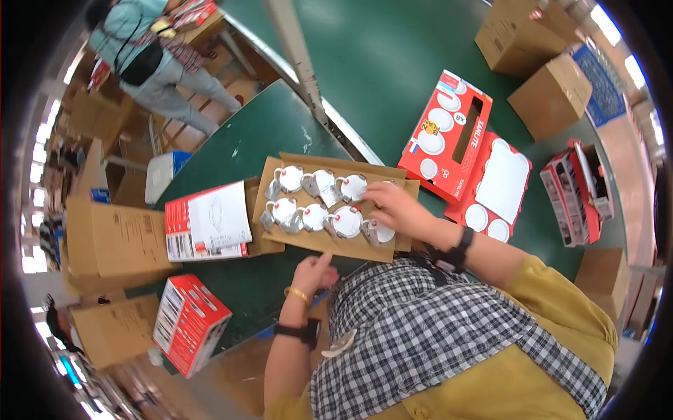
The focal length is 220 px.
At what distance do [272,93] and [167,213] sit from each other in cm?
49.3

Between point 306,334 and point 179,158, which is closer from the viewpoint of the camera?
point 306,334

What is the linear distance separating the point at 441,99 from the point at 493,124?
0.304 metres

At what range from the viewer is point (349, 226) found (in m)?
0.477

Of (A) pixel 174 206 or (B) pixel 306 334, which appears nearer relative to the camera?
(B) pixel 306 334

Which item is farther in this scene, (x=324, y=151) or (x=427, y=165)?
(x=324, y=151)

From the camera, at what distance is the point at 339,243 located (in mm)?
486

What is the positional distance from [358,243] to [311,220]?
0.390ft

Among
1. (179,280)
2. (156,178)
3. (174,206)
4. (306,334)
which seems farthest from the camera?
(156,178)

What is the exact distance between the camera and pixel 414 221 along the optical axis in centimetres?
33.9

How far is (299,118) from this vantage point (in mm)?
553

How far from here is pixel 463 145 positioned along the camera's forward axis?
1.584 ft

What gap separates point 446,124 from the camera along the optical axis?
0.489 m

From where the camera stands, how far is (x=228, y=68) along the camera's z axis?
4.551ft

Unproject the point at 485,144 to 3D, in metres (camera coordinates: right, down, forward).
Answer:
(0.403, -0.188, 0.497)

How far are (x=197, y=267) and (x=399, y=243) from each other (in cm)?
60.6

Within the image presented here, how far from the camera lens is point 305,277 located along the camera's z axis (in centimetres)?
40.4

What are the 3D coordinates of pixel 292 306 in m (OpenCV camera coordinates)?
(-0.093, 0.174, 0.358)

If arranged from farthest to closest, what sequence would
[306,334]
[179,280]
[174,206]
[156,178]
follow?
[156,178] > [174,206] > [179,280] > [306,334]

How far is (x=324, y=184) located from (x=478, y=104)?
19.99 inches

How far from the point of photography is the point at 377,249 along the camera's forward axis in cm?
48.0

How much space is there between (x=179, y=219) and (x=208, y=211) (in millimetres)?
129

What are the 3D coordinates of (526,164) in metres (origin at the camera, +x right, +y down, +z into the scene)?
(0.556, -0.141, 0.469)
